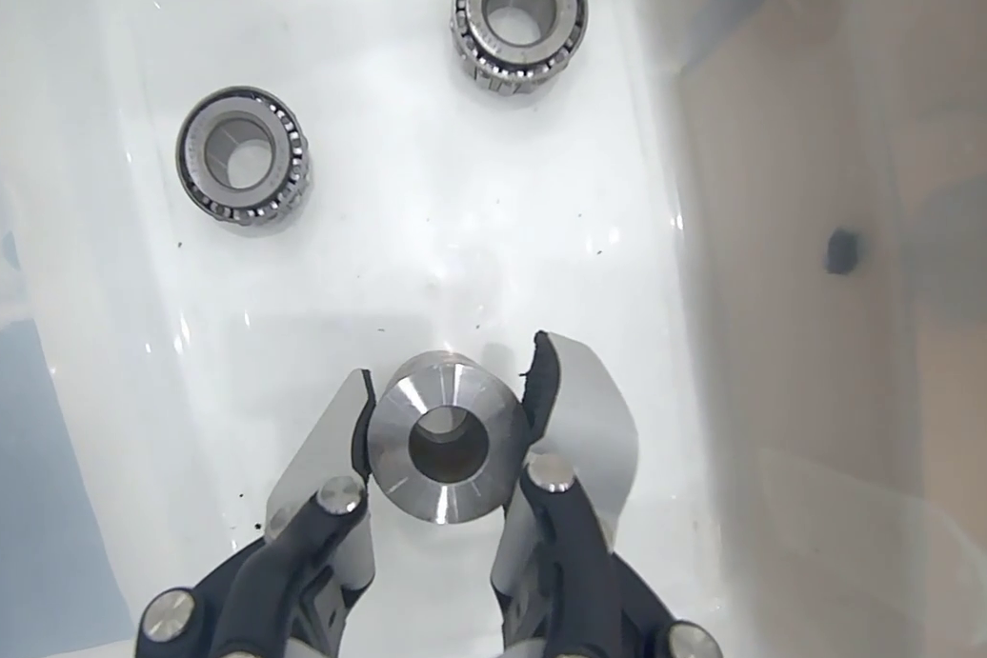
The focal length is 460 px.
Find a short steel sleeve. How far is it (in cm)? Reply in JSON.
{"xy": [446, 448], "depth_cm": 11.2}
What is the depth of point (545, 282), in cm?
14.7
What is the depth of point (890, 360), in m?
0.089
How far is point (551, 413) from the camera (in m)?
0.098
